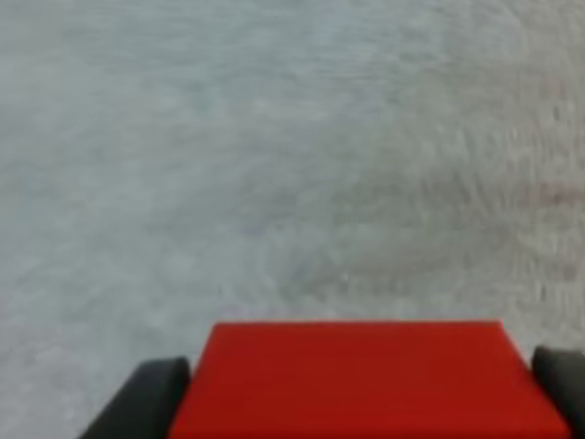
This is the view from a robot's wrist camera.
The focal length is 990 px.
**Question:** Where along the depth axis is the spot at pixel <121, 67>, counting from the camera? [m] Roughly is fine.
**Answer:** 0.31 m.

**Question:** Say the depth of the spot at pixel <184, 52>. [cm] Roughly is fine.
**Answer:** 31 cm.

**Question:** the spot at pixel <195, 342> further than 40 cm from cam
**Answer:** No.

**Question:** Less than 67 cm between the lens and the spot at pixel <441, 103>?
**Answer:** Yes.

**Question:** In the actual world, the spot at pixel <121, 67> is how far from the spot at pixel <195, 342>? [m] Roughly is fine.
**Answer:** 0.09 m.

